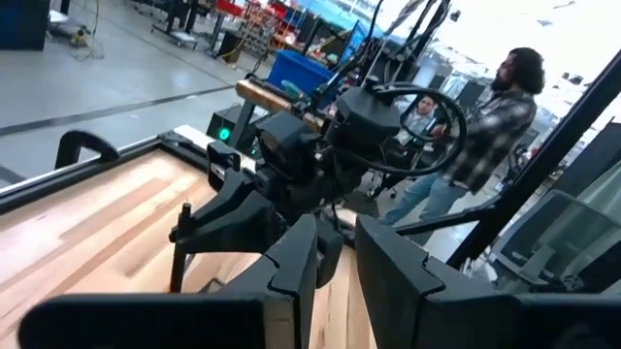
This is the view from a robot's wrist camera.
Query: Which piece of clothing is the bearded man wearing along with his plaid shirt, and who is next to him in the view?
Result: He is wearing jeans, and another person is next to him in the view.
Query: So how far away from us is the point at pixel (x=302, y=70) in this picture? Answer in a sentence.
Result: The estimated depth of the point at pixel (x=302, y=70) from the camera is 1.94 metres.
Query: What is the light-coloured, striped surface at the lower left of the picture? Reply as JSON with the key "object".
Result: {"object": "wooden tabletop"}
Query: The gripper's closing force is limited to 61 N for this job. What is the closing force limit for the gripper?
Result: 61 N
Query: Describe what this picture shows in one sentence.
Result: A tilted wrist-camera view shows a black robot arm over a wooden tabletop, with two people and cluttered equipment in a bright workshop behind it.
